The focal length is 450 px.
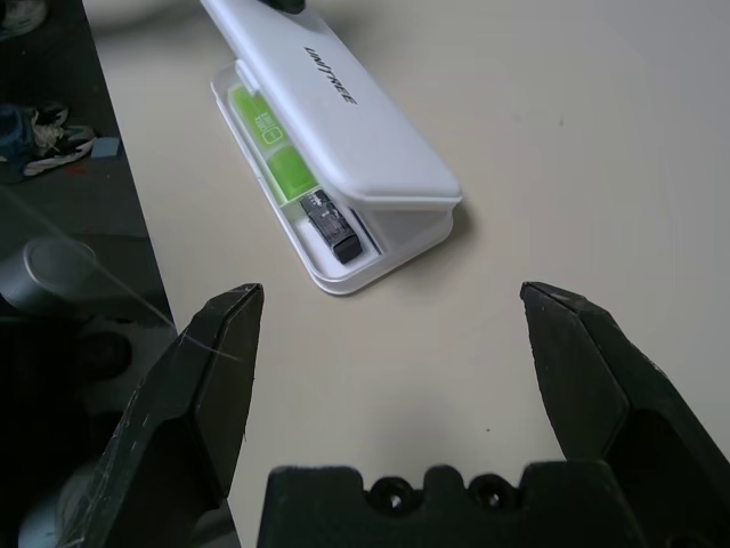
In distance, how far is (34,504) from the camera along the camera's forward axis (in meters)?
0.33

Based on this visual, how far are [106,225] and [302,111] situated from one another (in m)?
1.32

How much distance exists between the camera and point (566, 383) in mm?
97

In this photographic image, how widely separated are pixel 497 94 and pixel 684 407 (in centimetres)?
25.5

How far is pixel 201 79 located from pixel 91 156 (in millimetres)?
1346

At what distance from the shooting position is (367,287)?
0.803ft

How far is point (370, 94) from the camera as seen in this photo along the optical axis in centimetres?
25.4

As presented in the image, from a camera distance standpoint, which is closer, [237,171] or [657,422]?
[657,422]

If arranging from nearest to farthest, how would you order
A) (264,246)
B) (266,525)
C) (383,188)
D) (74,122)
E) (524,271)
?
(266,525) < (383,188) < (524,271) < (264,246) < (74,122)

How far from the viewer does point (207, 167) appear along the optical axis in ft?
0.99

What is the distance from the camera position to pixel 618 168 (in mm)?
248

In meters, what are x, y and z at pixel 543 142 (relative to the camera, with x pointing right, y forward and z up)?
(0.110, 0.265, 0.078)

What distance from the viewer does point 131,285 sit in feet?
1.53

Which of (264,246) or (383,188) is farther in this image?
(264,246)

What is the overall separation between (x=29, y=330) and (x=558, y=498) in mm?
462

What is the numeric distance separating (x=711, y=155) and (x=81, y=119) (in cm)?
172.1

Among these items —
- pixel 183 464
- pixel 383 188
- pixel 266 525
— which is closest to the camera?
pixel 266 525

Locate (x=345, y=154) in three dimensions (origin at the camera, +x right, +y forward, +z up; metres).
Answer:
(-0.006, 0.198, 0.052)

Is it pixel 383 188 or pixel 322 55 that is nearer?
pixel 383 188

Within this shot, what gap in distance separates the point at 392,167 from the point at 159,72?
9.73 inches

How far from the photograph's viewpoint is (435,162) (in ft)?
0.77

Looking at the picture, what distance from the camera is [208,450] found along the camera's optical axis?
0.08m

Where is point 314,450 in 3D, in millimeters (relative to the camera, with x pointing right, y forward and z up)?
(-21, 212, -84)
